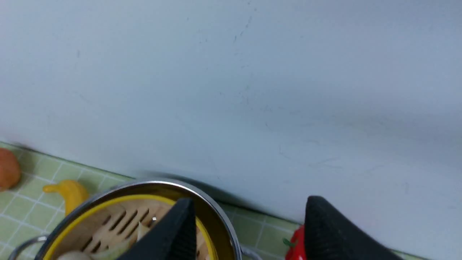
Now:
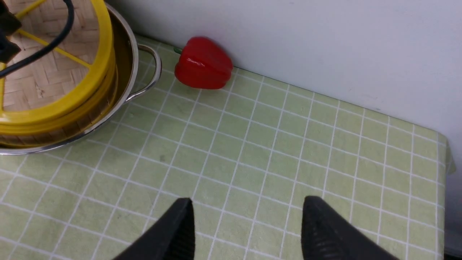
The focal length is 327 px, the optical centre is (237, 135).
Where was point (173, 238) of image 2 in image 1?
on the gripper
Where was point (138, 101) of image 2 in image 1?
out of view
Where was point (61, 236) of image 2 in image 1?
out of view
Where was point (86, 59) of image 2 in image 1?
out of view
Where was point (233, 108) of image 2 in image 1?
out of view
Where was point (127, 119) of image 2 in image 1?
out of view
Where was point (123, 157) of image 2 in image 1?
out of view
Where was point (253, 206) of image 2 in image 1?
out of view
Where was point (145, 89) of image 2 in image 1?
out of view
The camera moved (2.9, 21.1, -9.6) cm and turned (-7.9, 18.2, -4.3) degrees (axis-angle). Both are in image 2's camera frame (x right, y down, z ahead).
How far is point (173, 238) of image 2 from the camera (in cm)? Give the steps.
Same point in image 1: it moves with the camera, so can't triangulate
Depth by eye ≈ 8.8 cm
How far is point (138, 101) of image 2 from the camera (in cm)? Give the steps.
Same point in image 1: out of view, so can't triangulate
Depth by eye ≈ 52.9 cm
